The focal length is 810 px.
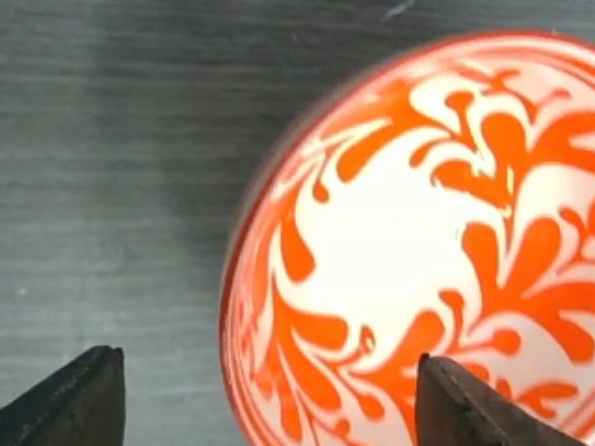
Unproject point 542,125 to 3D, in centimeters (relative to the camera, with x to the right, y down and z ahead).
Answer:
(5.8, -2.3, 19.3)

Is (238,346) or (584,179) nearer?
(238,346)

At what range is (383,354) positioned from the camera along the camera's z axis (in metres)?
0.216

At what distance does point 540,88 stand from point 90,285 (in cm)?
11.9

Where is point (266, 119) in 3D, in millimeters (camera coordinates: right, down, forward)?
(-8, -26, 206)

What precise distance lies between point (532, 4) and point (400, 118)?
0.185 feet

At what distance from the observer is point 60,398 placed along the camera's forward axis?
0.377 ft

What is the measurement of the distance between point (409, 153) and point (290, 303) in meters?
0.048

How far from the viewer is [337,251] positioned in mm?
207

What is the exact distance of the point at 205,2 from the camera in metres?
0.192

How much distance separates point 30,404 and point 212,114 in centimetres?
10.4

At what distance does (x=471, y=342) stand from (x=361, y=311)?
0.032 m

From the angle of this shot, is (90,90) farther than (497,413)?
Yes

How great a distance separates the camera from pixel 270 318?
19.1cm

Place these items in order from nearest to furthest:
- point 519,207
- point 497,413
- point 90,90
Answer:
point 497,413
point 90,90
point 519,207

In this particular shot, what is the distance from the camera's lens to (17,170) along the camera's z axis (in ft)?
0.627

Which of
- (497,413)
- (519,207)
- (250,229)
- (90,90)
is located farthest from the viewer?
(519,207)

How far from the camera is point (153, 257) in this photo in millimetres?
208

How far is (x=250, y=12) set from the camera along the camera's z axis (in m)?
0.196

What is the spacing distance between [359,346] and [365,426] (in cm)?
2.3

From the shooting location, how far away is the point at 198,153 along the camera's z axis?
0.203 m

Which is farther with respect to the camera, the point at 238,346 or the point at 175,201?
the point at 175,201

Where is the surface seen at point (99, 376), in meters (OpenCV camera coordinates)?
(-0.032, 0.025, 0.128)
